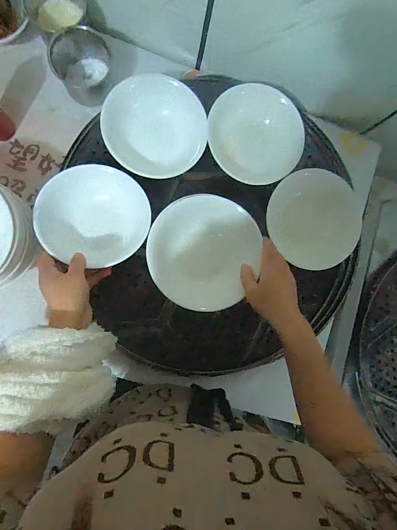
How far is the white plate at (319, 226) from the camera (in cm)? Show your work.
Opposite edges: (313, 168), (313, 270)
Physical span ≈ 17.9 cm
Apparent span = 270 - 168 = 102 px
Focal length ≈ 300 px
Distance from the camera = focal length * physical span / apparent span = 300 * 17.9 / 102 = 52.6 cm
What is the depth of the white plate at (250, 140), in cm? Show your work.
Opposite edges: (255, 83), (255, 185)
Physical span ≈ 17.9 cm
Apparent span = 185 - 83 = 102 px
Distance from the camera = focal length * physical span / apparent span = 300 * 17.9 / 102 = 52.6 cm
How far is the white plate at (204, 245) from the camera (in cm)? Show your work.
Opposite edges: (204, 193), (204, 312)
Physical span ≈ 17.9 cm
Apparent span = 312 - 193 = 119 px
Distance from the camera = focal length * physical span / apparent span = 300 * 17.9 / 119 = 45.1 cm
